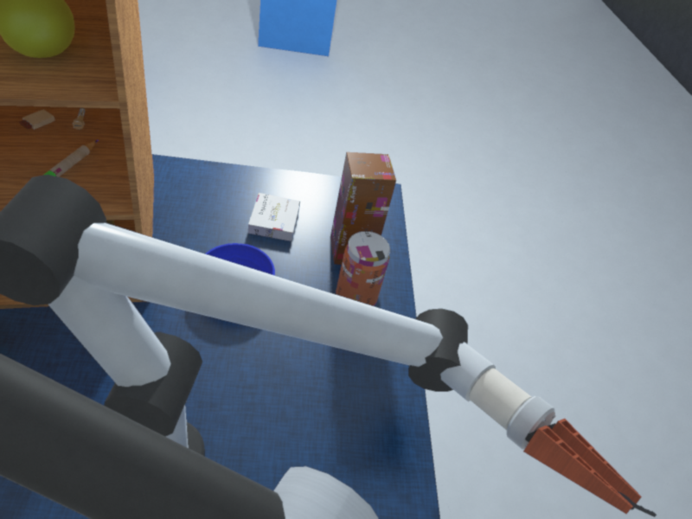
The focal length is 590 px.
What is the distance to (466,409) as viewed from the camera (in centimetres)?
199.1

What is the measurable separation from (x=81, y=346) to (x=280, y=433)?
31.4cm

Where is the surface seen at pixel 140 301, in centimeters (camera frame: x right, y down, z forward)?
(-31.9, 6.5, 92.1)

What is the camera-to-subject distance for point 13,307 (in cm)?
87.7

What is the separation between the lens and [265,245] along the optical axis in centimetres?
105.0

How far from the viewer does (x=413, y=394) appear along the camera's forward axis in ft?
2.89

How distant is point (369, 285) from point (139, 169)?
14.85 inches

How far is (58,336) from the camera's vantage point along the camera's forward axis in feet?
2.81

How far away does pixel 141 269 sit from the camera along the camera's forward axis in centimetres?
51.4

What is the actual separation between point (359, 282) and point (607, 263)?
81.03 inches

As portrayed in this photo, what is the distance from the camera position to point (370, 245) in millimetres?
912

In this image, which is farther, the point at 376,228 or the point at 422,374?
the point at 376,228

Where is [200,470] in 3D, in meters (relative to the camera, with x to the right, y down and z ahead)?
(-0.084, 0.123, 0.344)

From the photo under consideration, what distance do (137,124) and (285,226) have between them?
336mm

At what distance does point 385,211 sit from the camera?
0.97 meters

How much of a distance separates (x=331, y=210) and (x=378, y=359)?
34.5cm

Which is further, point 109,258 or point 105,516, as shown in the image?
point 109,258

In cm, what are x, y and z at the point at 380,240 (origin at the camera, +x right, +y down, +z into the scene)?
(5.3, -2.9, 92.2)

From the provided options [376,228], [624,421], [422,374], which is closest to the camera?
[422,374]

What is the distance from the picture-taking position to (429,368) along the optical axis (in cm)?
74.2

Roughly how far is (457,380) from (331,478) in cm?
39.3

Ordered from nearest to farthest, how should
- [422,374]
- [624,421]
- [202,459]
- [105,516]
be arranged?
[105,516]
[202,459]
[422,374]
[624,421]
